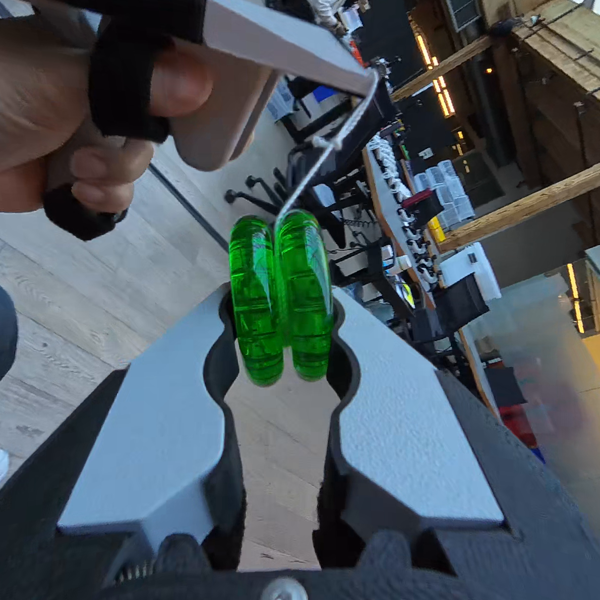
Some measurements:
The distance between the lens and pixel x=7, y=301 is 18.6 inches.
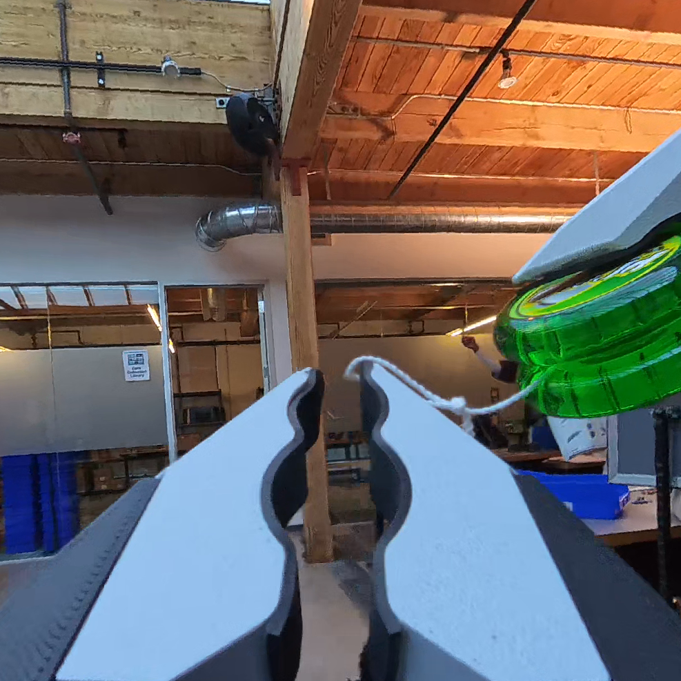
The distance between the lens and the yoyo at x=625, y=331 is 4.8 inches.
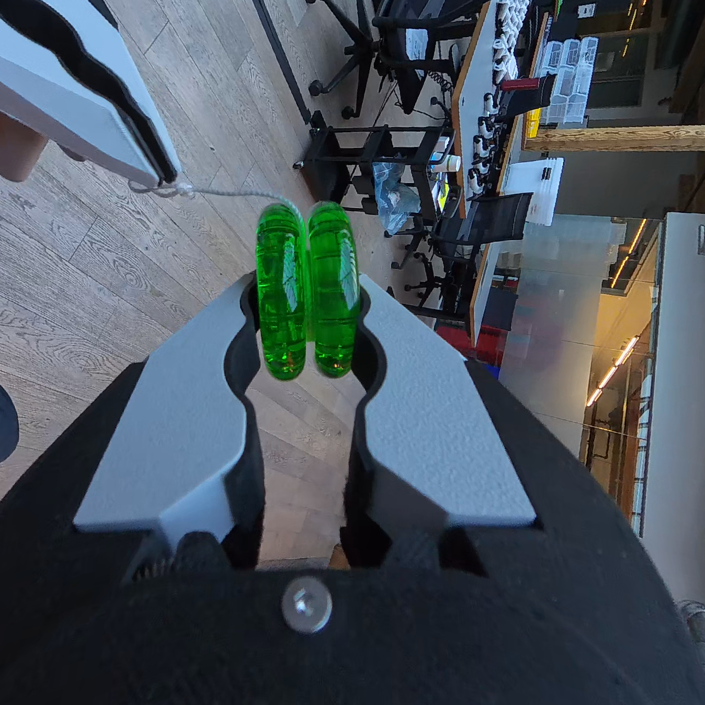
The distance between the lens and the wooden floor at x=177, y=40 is 48.7 inches.
